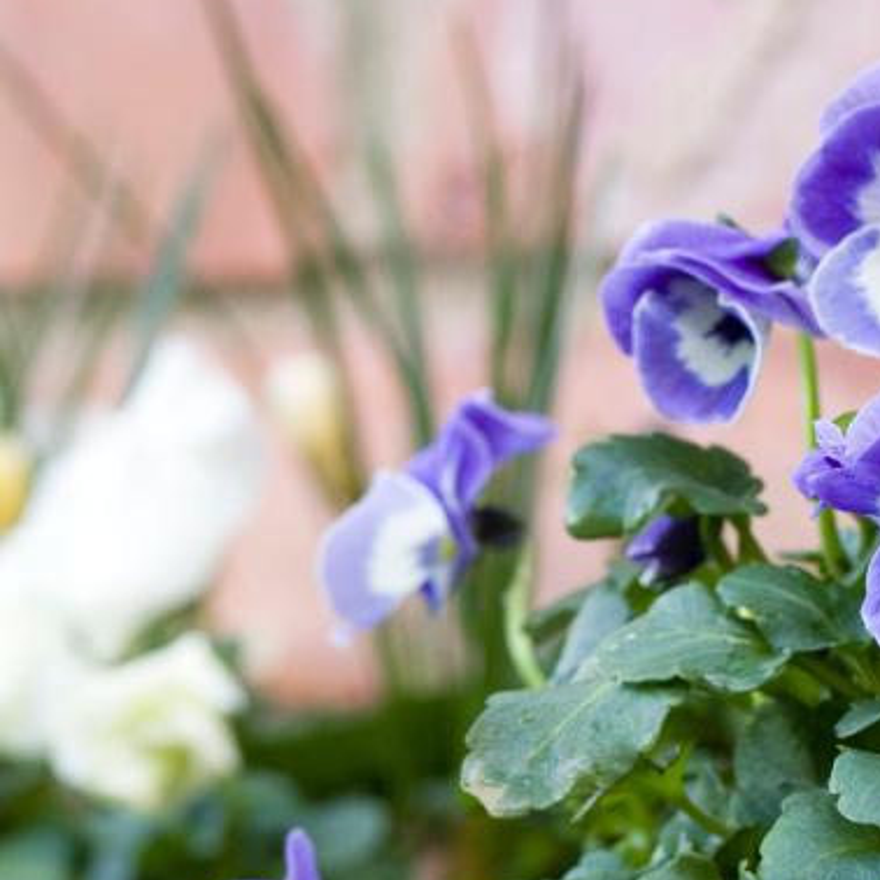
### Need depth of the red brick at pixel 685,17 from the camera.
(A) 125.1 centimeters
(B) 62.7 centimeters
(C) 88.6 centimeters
C

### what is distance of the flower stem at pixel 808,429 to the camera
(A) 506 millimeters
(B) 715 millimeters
A

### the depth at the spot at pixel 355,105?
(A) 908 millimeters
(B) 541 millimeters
A

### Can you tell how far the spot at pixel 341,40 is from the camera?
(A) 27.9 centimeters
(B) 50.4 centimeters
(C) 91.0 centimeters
C

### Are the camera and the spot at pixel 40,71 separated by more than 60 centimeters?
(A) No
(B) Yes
B

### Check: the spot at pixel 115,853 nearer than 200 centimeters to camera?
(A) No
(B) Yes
B

